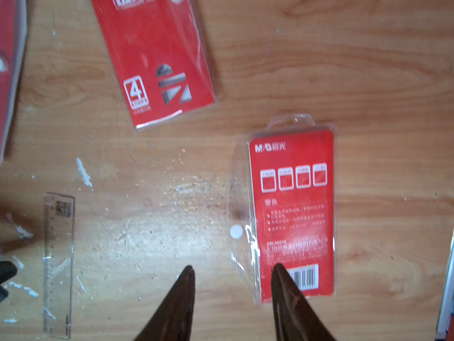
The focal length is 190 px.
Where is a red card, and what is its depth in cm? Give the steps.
Pixel: (292, 159)
Endpoints: (256, 219), (333, 212)
Span in the image = sqrt((333 - 256)^2 + (219 - 212)^2) = 77 px
True span: about 7.7 cm
Distance from the camera = focal length * true span / span in the image = 190 * 7.7 / 77 = 19.0 cm
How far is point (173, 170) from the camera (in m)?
0.185
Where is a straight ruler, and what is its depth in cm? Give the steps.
Pixel: (60, 205)
Endpoints: (43, 265), (72, 266)
Span in the image = sqrt((72 - 43)^2 + (266 - 265)^2) = 29 px
True span: about 3.1 cm
Distance from the camera = focal length * true span / span in the image = 190 * 3.1 / 29 = 20.3 cm
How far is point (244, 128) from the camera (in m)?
0.178
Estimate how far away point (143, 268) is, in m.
0.202
